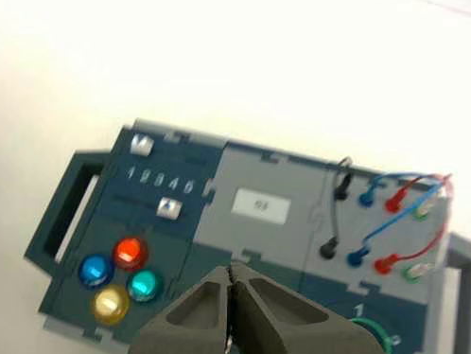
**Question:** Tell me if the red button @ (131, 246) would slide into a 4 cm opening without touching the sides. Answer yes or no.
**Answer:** Yes

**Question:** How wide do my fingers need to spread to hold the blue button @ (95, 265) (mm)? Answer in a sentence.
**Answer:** Side to side, the width of the blue button @ (95, 265) is about 29 mm.

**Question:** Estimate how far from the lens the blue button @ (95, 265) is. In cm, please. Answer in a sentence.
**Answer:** The blue button @ (95, 265) is at a depth of 34.9 cm.

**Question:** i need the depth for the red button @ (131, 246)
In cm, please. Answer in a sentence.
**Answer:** Seen from the camera, the red button @ (131, 246) lies at a depth of 35.3 cm.

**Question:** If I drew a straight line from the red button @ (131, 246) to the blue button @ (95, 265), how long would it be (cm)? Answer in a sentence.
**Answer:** The distance from the red button @ (131, 246) to the blue button @ (95, 265) is 3.5 cm.

